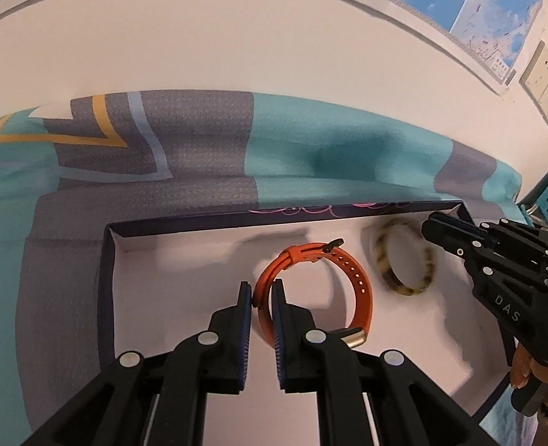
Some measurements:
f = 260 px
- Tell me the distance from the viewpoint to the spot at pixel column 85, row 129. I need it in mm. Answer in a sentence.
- The distance from the camera to the spot at pixel column 85, row 129 is 144 millimeters.
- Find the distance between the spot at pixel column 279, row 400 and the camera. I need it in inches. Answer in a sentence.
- Relative to the camera, the spot at pixel column 279, row 400 sits at a depth of 4.4 inches.
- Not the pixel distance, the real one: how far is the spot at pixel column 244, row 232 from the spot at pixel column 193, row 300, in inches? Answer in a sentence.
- The straight-line distance between the spot at pixel column 244, row 232 and the spot at pixel column 193, row 300 is 1.9 inches.
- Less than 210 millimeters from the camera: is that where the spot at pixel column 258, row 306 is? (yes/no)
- Yes
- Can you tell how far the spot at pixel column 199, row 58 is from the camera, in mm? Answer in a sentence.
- Looking through the camera, the spot at pixel column 199, row 58 is about 148 millimeters away.
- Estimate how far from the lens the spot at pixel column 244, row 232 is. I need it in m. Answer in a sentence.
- From the viewpoint of this photo, the spot at pixel column 244, row 232 is 0.148 meters away.
